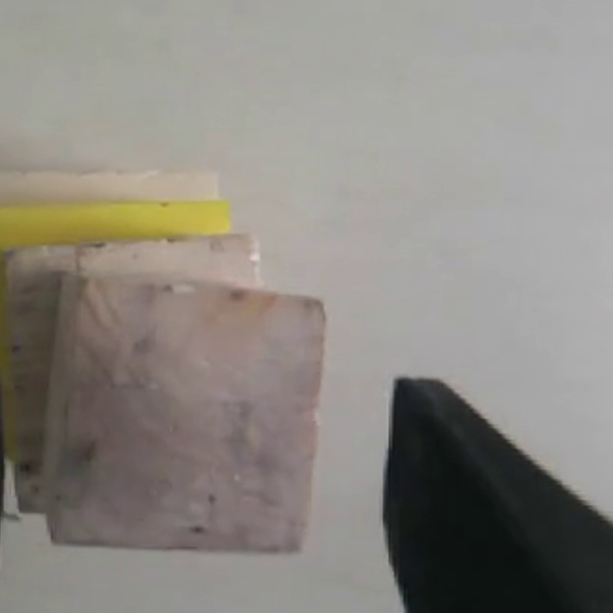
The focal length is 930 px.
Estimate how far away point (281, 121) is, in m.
0.38
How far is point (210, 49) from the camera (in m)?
0.38
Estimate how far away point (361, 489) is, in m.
0.38
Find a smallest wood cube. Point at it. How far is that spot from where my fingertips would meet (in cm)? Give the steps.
Where the fingertips would meet: at (209, 443), depth: about 12.0 cm
Smallest wood cube: at (182, 425), depth: about 13.8 cm
Ahead = object depth - fingertip depth = 13.8 - 12.0 = 1.8 cm
Right of the fingertips: about -0.4 cm
Down from the fingertips: about 0.2 cm
Total distance = sqrt(ahead^2 + right^2 + down^2) = sqrt(1.8^2 + (-0.4)^2 + 0.2^2) = 1.9 cm
